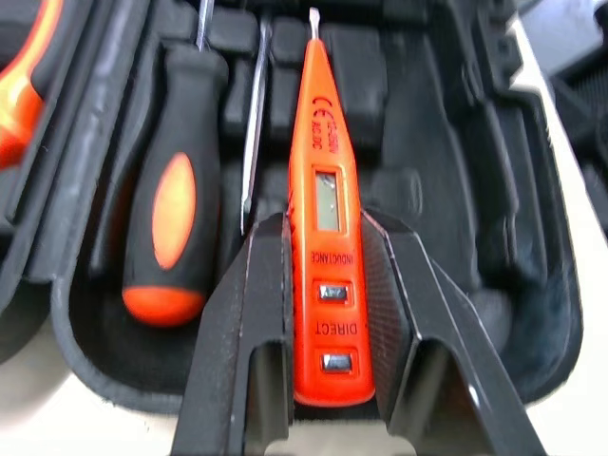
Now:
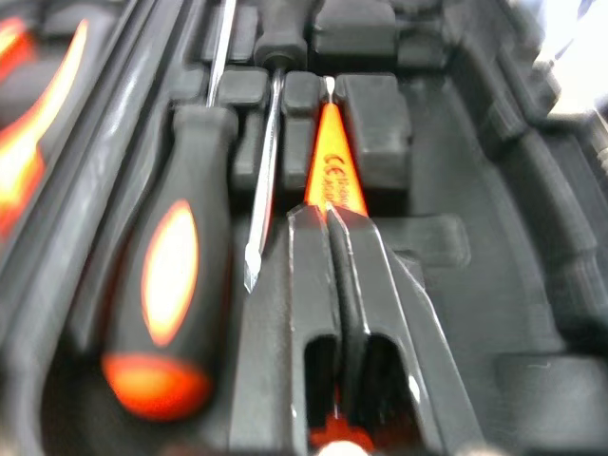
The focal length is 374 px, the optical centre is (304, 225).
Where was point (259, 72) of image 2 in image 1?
[248, 17]
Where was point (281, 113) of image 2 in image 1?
[269, 62]
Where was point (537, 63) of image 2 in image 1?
[504, 37]
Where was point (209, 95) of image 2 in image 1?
[199, 36]
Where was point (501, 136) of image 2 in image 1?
[463, 103]
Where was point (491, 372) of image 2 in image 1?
hidden
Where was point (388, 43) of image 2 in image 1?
out of view
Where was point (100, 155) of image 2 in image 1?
[97, 92]
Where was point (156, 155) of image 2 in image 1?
[151, 97]
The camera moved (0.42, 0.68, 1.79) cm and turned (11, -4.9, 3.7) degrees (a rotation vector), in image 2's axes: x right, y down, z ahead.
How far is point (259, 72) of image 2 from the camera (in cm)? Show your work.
In image 1: (248, 17)
Lens distortion: small
Without the rotation = (248, 17) rotated by (-11, 4.9, -3.7) degrees = (274, 107)
Parallax in y = 107 − 72 = 35 px
Pixels from centre = 107 − 225 = -118 px
Depth = (focal length × move down − pixels from centre × move ahead) ÷ parallax = (374 × 0.68 − (-118) × 1.79) ÷ 35 = (254.32 − (-211.22)) ÷ 35 = 465.54 ÷ 35 = 13.3 cm
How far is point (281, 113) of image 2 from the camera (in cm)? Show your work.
In image 1: (269, 62)
Lens distortion: small
Without the rotation = (269, 62) rotated by (-11, 4.9, -3.7) degrees = (295, 144)
Parallax in y = 144 − 113 = 31 px
Pixels from centre = 144 − 225 = -81 px
Depth = (focal length × move down − pixels from centre × move ahead) ÷ parallax = (374 × 0.68 − (-81) × 1.79) ÷ 31 = (254.32 − (-144.99)) ÷ 31 = 399.31 ÷ 31 = 12.9 cm
